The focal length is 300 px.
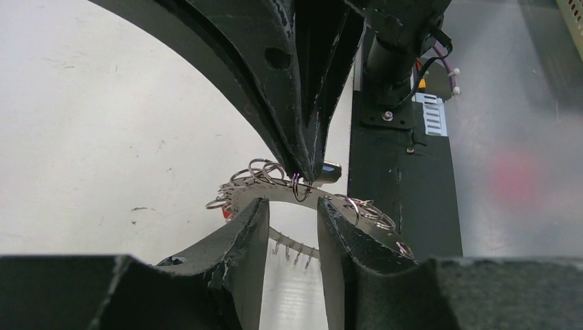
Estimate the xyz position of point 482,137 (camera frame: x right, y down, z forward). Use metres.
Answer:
(0.251, -0.041, 0.397)

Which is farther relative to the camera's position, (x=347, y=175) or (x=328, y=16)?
(x=347, y=175)

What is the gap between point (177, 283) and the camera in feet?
0.14

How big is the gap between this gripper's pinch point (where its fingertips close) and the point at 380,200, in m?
0.23

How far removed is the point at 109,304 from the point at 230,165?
0.34m

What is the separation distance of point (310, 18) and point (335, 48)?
0.02 meters

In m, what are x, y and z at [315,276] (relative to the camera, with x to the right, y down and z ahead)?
(0.021, 0.113, 0.310)

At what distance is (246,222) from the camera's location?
10.6cm

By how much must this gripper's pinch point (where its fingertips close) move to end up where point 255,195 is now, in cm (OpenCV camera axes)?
(-2.3, -0.1, 3.7)

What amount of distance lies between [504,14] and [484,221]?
40.3 centimetres

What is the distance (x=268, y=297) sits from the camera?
29.9 cm

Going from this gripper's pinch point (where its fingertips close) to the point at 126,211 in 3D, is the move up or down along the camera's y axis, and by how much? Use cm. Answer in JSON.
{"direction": "down", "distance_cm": 3.1}

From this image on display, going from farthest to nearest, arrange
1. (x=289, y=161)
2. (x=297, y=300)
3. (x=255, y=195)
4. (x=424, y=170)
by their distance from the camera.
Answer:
(x=424, y=170)
(x=297, y=300)
(x=255, y=195)
(x=289, y=161)

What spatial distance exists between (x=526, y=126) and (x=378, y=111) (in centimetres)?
20.8

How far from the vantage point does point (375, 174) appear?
36.4 centimetres

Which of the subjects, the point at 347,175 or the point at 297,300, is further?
the point at 347,175

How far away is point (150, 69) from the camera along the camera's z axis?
42.7 cm

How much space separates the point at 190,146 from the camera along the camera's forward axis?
373 mm

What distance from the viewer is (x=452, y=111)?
1.366ft

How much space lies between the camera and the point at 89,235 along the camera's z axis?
0.32 meters

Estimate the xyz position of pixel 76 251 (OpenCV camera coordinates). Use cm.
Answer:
(-23.1, 8.8, 31.2)

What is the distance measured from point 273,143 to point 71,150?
0.35m

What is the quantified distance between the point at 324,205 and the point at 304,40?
0.07 meters

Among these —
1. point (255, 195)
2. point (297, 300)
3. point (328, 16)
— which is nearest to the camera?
point (328, 16)

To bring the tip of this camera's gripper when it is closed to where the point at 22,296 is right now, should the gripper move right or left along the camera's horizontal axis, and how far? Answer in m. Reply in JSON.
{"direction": "left", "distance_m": 0.027}

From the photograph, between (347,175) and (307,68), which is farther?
(347,175)

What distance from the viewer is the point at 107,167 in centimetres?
35.6
